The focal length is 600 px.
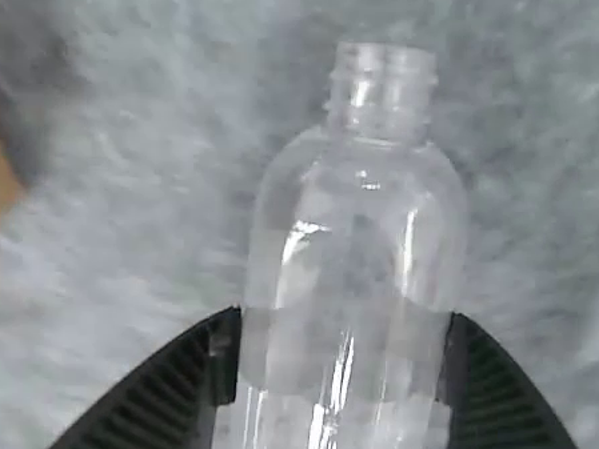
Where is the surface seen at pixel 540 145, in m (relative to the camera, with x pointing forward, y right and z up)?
(0.136, 0.055, 0.018)

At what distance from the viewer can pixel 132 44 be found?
0.135m

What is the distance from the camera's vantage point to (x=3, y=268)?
15.3cm

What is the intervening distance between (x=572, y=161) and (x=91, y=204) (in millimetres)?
113

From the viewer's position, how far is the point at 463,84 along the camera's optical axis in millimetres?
133

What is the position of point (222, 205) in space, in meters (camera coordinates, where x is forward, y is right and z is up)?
(0.144, -0.019, 0.004)

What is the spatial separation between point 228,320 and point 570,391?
0.090 m

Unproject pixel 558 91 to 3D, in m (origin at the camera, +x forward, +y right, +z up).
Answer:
(0.132, 0.057, 0.029)

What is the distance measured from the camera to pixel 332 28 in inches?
5.18

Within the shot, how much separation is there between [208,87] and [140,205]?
0.109 ft

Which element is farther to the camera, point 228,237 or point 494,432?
point 228,237

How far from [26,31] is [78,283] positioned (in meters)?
0.060

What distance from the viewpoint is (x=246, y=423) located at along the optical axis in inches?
5.46

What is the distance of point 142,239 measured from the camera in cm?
14.8

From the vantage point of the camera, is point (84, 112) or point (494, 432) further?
point (84, 112)

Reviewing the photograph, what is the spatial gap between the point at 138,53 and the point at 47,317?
7.1cm

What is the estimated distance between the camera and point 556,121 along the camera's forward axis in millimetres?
134

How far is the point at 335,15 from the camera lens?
0.429 ft

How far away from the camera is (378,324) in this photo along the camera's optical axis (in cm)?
13.1

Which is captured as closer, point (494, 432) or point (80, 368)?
point (494, 432)
